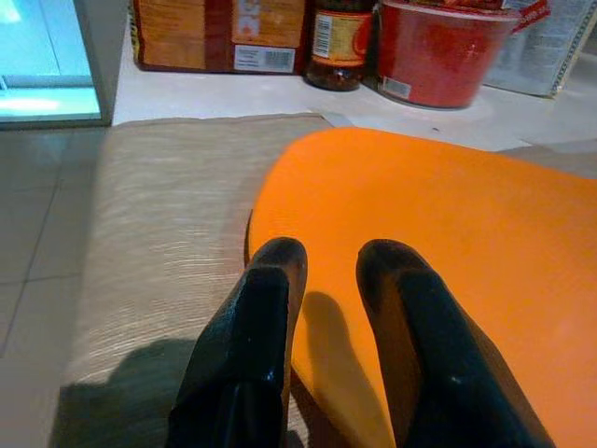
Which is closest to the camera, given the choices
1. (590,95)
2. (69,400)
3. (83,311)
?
(69,400)

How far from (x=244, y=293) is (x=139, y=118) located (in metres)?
0.267

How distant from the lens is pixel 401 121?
1.108 ft

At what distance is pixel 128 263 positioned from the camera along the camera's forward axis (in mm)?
162

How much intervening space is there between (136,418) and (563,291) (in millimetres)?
171

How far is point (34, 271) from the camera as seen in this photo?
3.502 feet

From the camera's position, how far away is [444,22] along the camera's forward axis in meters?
0.319

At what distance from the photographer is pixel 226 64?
390 millimetres

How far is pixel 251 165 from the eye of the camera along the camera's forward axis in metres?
0.240

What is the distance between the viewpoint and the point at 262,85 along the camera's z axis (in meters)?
0.382

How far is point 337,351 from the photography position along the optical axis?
12.8 cm

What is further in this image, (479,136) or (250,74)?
(250,74)

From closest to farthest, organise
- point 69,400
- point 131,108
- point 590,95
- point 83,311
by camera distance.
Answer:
point 69,400, point 83,311, point 131,108, point 590,95

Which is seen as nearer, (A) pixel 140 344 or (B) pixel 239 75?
(A) pixel 140 344

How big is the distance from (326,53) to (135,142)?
0.213 m

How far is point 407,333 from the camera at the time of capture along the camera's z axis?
67 millimetres

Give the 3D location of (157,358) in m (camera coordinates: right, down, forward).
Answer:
(-0.050, 0.046, 0.129)

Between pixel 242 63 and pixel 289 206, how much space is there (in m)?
0.263

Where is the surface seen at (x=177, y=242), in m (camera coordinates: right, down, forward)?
(-0.058, 0.008, 0.175)

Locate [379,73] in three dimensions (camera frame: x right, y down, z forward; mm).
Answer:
(81, -159, 388)

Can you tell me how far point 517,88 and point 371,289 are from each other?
463mm

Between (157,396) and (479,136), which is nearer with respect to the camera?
(157,396)

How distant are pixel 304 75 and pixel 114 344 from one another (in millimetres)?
365
